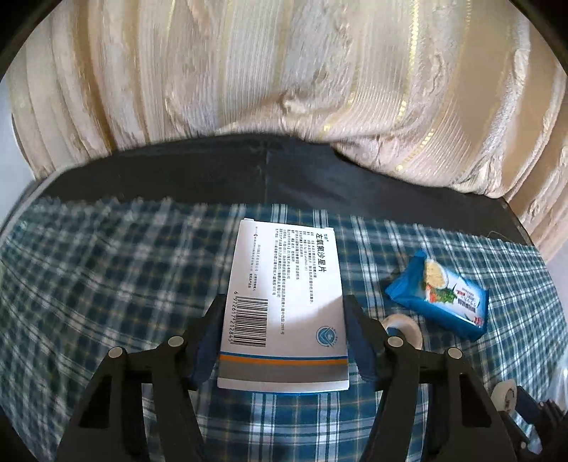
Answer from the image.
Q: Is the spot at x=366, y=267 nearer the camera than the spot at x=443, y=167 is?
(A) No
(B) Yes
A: B
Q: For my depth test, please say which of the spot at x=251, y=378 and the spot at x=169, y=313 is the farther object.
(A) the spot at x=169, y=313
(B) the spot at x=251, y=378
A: A
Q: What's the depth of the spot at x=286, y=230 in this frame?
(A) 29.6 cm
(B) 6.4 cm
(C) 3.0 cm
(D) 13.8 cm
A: D
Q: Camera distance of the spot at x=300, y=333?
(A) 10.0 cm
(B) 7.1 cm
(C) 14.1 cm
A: A
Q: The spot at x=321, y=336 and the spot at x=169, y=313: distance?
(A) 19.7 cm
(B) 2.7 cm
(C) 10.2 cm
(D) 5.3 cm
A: C
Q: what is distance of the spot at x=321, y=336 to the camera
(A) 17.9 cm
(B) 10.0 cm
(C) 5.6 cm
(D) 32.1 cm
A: B
